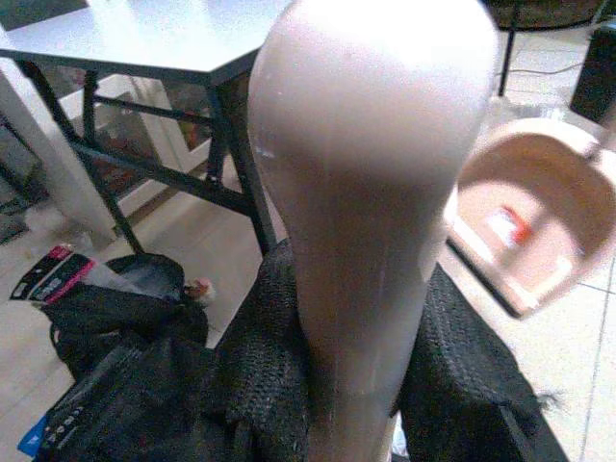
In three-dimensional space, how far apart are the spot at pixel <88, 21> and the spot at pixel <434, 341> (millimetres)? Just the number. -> 904
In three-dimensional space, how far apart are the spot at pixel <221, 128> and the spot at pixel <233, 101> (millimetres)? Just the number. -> 41
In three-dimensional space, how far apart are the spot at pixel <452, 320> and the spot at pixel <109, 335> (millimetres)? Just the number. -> 862
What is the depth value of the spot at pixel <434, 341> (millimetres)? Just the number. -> 60
